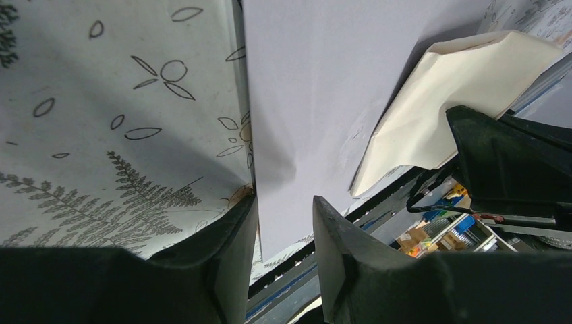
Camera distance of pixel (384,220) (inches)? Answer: 17.1
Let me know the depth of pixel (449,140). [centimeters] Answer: 22.6
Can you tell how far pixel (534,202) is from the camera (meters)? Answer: 0.201
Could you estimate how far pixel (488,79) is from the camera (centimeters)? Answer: 17.6
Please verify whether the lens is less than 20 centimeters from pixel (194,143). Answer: yes
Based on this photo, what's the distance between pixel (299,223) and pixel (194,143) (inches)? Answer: 5.5
